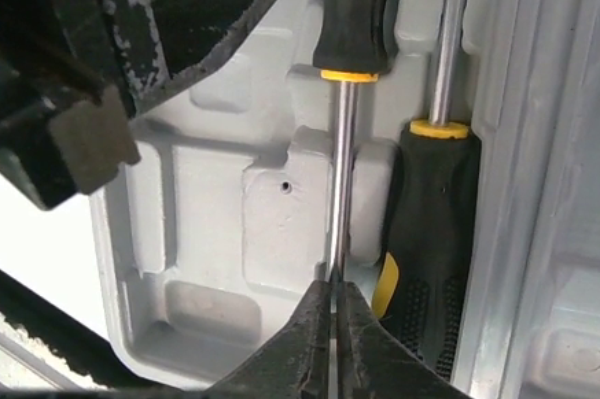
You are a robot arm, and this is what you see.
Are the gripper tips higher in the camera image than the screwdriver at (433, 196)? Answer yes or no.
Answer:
no
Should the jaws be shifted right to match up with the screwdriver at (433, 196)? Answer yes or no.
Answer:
yes
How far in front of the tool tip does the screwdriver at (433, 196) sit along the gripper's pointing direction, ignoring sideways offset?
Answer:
0.6 centimeters
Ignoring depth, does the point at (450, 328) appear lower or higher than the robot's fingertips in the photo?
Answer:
lower
